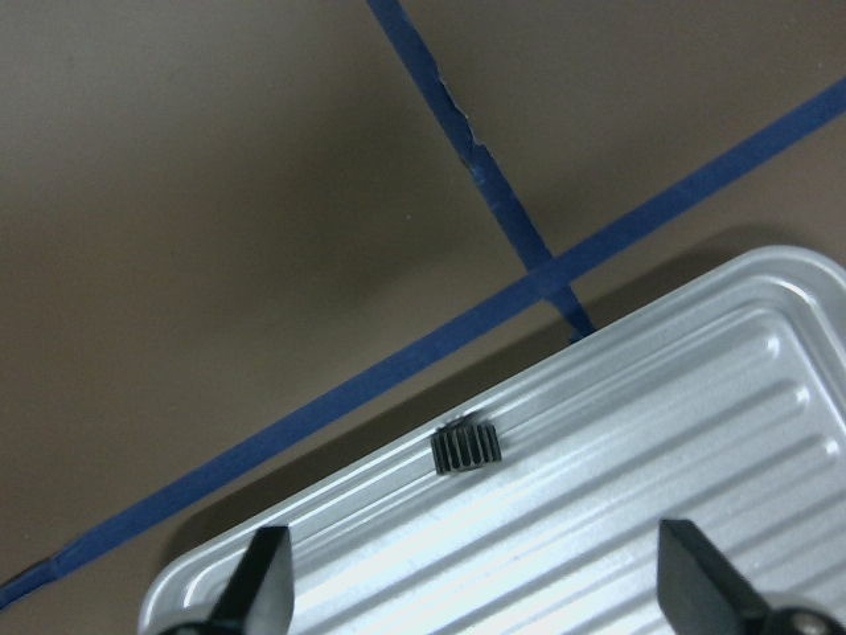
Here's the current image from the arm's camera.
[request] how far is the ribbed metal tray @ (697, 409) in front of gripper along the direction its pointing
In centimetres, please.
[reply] 4.9 centimetres
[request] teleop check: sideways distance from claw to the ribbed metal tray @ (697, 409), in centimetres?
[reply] 7.9 centimetres right
